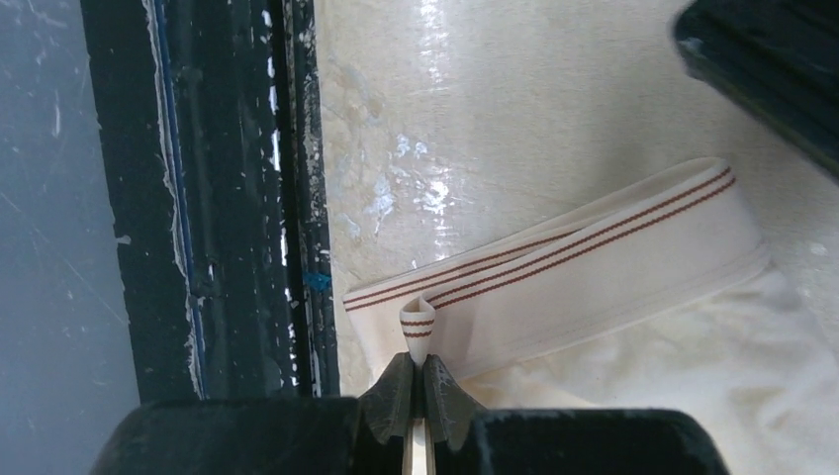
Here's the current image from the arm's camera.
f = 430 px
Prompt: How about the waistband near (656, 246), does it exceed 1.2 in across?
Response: Yes

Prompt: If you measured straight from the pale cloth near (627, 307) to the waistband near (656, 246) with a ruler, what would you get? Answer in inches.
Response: 1.0 in

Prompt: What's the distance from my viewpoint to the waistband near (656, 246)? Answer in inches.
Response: 6.0 in

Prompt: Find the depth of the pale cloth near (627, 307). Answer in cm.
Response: 15.9 cm

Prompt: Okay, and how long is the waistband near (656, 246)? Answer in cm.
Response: 16.1 cm

